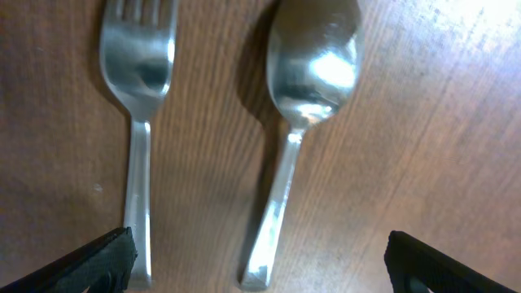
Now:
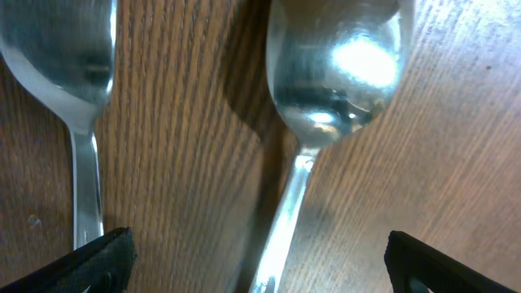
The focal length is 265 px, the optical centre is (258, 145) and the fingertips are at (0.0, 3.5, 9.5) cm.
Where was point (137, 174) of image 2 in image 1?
[173, 153]
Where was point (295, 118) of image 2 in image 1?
[287, 109]
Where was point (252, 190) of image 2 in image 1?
[257, 164]
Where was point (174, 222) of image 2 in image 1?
[199, 189]
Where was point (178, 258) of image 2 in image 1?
[200, 220]
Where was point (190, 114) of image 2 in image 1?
[213, 109]
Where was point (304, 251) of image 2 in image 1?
[297, 213]
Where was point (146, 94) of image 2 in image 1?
[183, 95]
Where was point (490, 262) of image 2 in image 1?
[441, 223]
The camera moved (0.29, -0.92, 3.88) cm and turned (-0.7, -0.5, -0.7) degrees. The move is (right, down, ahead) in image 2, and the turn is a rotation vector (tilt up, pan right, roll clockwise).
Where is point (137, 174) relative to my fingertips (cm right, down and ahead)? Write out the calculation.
Match in image 1: (173, 153)
Lens distortion: small
Corrected for the turn = (173, 153) rotated by (0.7, 0.5, 0.7) degrees = (175, 149)
Disparity in x = 175 - 137 = 38 px
Pixels from centre = 175 - 258 = -83 px
Depth = (focal length × move right - pixels from centre × move ahead) / disparity = (265 × 0.29 - (-83) × 3.88) / 38 = (76.85 - (-322.04)) / 38 = 398.89 / 38 = 10.5 cm
Right of the camera = (x - centre x) × depth / focal length = (137 - 258) × 10.5 / 265 = -4.8 cm
Down from the camera = (y - centre y) × depth / focal length = (174 - 145) × 10.5 / 265 = 1.1 cm
From the fingertips = (right, down, depth) - fingertips = (-4.8, 1.1, 10.5) - (0.0, 3.5, 9.5) = (-4.8, -2.4, 1.0) cm
Between the fingers? no
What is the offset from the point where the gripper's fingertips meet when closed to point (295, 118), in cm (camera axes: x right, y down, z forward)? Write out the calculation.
Match in image 1: (287, 109)
Lens distortion: small
Corrected for the turn = (287, 109) rotated by (0.7, 0.5, 0.7) degrees = (290, 106)
Disparity in y = 106 - 118 = -12 px
Pixels from centre = 106 - 145 = -39 px
Depth = (focal length × move down - pixels from centre × move ahead) / disparity = (265 × (-0.92) - (-39) × 3.88) / (-12) = (-243.8 - (-151.32)) / (-12) = -92.48 / (-12) = 7.7 cm
Right of the camera = (x - centre x) × depth / focal length = (295 - 258) × 7.7 / 265 = 1.1 cm
Down from the camera = (y - centre y) × depth / focal length = (118 - 145) × 7.7 / 265 = -0.8 cm
From the fingertips = (right, down, depth) - fingertips = (1.1, -0.8, 7.7) - (0.0, 3.5, 9.5) = (1.1, -4.3, -1.8) cm
Between the fingers? no
